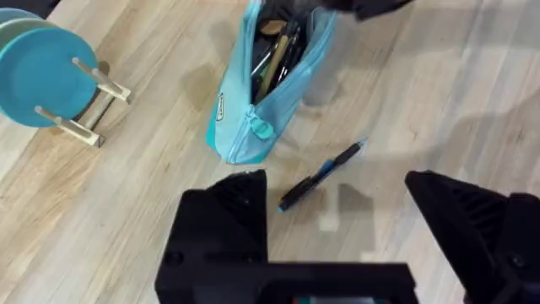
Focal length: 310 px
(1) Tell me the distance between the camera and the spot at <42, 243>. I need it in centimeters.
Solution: 36.6 centimetres
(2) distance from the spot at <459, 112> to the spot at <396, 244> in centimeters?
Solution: 19.8 centimetres
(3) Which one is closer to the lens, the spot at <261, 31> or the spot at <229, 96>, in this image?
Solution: the spot at <229, 96>
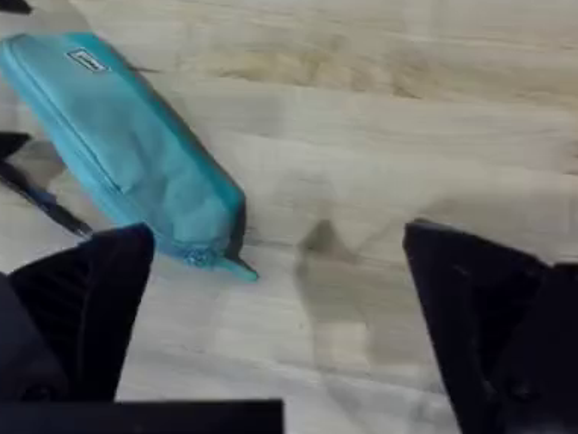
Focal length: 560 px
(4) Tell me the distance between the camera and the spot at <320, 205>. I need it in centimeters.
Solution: 44.7 centimetres
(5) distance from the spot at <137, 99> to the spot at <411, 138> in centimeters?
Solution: 21.8 centimetres
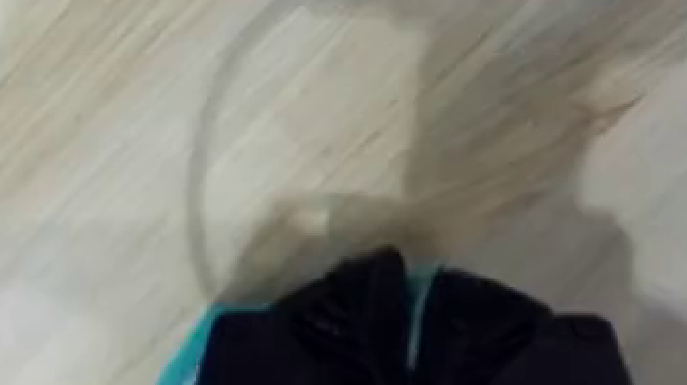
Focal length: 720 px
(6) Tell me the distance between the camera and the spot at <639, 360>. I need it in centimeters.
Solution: 24.2 centimetres
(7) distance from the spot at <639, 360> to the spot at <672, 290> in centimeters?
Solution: 2.8 centimetres
